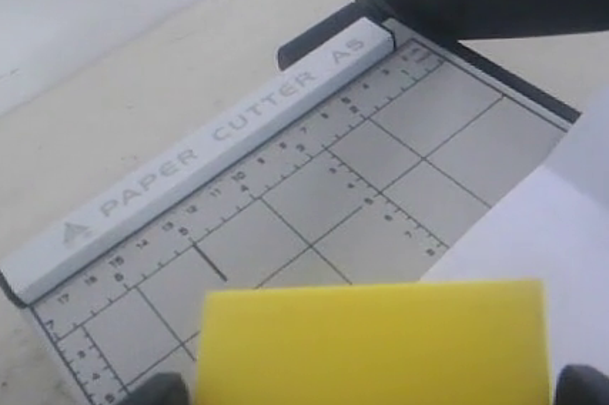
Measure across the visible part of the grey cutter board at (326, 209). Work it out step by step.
Physical span ≈ 17.7 cm
Edge pixels: (81, 403), (493, 78)
Apparent span = √((493 − 81)² + (403 − 78)²) = 525 px
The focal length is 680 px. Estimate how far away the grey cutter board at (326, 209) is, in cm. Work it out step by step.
Distance = focal length × physical span ÷ apparent span = 680 × 17.7 ÷ 525 = 22.9 cm
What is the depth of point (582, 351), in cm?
18.8
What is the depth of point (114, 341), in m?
0.214
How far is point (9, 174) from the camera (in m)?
0.322
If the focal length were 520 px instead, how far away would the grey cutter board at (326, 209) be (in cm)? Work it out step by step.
Distance = focal length × physical span ÷ apparent span = 520 × 17.7 ÷ 525 = 17.5 cm
